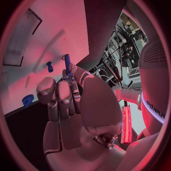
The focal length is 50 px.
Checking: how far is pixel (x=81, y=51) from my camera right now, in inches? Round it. About 7 inches.
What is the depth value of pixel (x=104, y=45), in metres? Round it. The depth is 0.24 metres.
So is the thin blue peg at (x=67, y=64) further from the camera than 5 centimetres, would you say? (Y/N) Y
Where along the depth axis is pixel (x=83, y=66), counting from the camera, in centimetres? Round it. Its depth is about 35 centimetres.
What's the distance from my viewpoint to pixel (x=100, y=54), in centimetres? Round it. Looks like 33 centimetres.
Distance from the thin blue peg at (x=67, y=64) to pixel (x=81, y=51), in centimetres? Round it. My estimate is 9 centimetres.
